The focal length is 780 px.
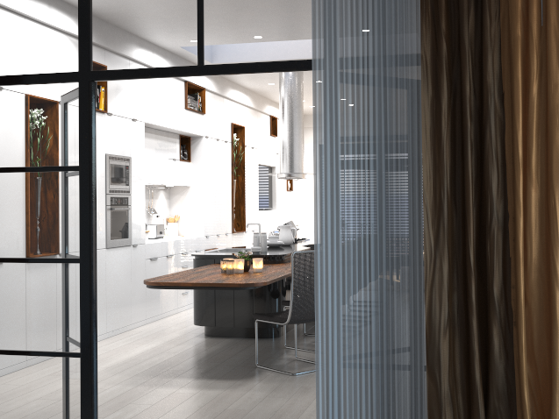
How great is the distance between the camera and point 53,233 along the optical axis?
4.40 m

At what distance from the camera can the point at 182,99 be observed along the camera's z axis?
10.4 meters

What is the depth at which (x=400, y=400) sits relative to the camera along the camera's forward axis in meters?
3.66

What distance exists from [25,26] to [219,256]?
160 inches

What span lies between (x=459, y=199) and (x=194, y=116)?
768cm

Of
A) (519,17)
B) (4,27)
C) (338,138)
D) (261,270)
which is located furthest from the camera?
(261,270)

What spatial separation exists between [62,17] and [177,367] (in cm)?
343

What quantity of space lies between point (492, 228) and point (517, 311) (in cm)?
38

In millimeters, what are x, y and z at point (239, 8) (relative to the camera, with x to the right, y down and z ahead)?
(-213, -1067, 4108)

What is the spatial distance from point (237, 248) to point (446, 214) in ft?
19.2

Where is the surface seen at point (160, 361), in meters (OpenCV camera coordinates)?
(-1.07, 1.36, 7.04)

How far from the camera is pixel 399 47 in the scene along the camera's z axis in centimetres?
362

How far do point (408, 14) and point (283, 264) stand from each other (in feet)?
15.1

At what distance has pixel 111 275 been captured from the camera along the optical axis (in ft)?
27.6

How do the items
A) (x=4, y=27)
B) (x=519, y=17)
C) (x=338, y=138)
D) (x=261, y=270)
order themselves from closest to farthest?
(x=519, y=17) → (x=338, y=138) → (x=4, y=27) → (x=261, y=270)

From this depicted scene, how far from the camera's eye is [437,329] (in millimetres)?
3431

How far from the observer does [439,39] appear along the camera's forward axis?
11.4ft

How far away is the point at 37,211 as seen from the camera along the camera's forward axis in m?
4.42

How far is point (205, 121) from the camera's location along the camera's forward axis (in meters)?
11.2

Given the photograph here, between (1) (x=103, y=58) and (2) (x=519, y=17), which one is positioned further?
(1) (x=103, y=58)

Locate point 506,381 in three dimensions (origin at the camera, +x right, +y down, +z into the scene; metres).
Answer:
(1.01, 0.77, 3.45)

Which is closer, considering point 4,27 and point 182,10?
point 182,10

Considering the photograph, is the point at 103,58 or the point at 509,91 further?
the point at 103,58
